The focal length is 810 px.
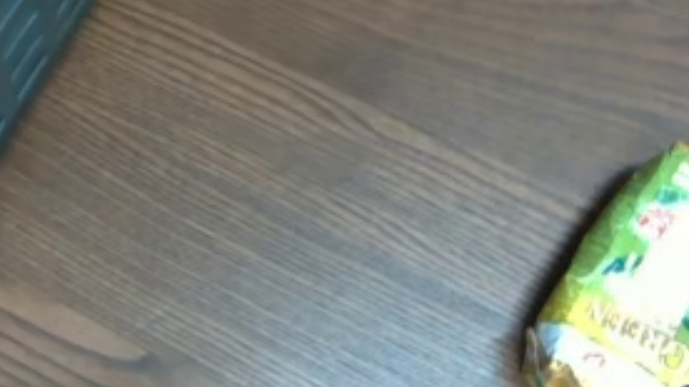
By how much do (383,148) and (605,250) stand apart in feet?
0.368

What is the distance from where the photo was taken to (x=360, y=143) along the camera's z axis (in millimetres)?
417

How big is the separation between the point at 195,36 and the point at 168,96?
38 millimetres

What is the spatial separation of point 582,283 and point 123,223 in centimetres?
21.2

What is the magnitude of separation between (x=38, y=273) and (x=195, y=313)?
7.8 centimetres

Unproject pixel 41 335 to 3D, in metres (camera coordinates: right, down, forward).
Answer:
(-0.141, 0.066, 0.364)

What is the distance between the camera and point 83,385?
36.1 centimetres

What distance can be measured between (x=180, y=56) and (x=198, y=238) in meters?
0.099

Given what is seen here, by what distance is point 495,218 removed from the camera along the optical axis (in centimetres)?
41.5

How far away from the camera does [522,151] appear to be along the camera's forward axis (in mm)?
429

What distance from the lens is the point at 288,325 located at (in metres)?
0.384

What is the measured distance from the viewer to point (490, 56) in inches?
17.43

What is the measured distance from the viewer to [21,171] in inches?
15.14

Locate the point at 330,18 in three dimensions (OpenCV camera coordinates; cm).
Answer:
(-0.8, -9.4, 43.6)

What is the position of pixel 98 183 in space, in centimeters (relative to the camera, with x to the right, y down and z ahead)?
(-12.2, -0.5, 38.9)

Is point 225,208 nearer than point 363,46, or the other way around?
point 225,208

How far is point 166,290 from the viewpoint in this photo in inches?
14.93

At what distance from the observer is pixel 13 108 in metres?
0.346

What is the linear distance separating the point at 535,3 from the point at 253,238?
20.3 cm

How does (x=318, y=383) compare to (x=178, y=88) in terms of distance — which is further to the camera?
(x=178, y=88)

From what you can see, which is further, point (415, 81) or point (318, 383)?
point (415, 81)
